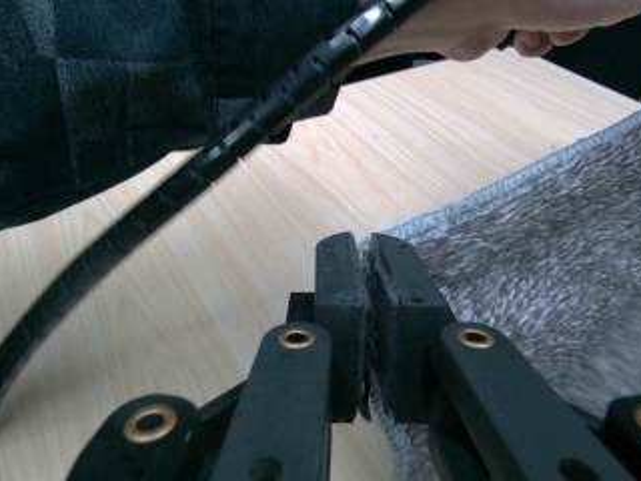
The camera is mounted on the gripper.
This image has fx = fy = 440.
I want to know how far the surface at (341,295) is from the surface at (573,357). [centimetres] Answer in JSON.

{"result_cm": 20.8}

Report the depth value at the surface at (447,191). [centimetres] Answer in JSON.

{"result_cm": 33.3}

Work out how far the surface at (139,49) is from the camera's viewpoint. [centimetres] Answer in JSON.

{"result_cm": 13.1}

Depth of the surface at (93,213) from the viewer? [centimetres] Answer in JSON.

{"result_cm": 29.9}

Estimate the true distance between the surface at (447,191) and the surface at (505,99). [centimetres] Answer in JSON.

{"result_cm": 18.1}

So how far away from us is the surface at (505,99) in this picture? [centimetres] Answer in JSON.

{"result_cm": 44.5}

State how much farther from the camera the surface at (115,365) is than the surface at (341,295). [centimetres] Answer in JSON.

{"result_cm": 14.1}

Camera distance of the surface at (573,357)? [centimetres] Answer in JSON.

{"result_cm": 23.2}

